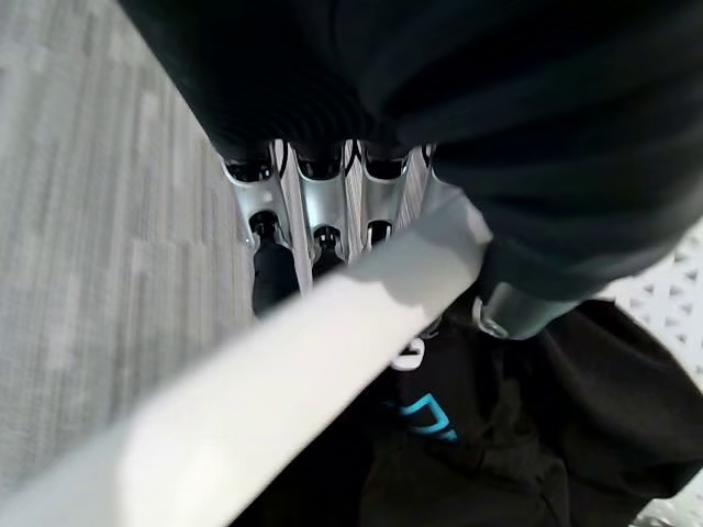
Can you tell how far the point at 125,36 is from the camera? Give it in centimeters. Roughly is fine.

81 cm

Can you tell how far the point at 102,107 is from the camera? Give it in centimeters. Roughly is fine.

73 cm

Can you tell how far the point at 40,427 is from the camera? Give it in centimeters. Roughly is fine.

53 cm

Can you tell how far the point at 293,101 is from the camera? Give it in centimeters. Roughly is fine.

7 cm

Can you tell how far the point at 247,109 is from the camera? Give it in centimeters. Roughly is fine.

8 cm

Can you tell how far the point at 467,223 is from the camera? Give it in centimeters. Roughly is fine.

10 cm

Estimate the true distance between the point at 467,223 and the point at 70,38. Give it in centimeters. Roughly is fine.

107 cm

What depth would a depth sensor at the camera report for the point at 70,38? Give it in centimeters. Roughly is fine.

75 cm

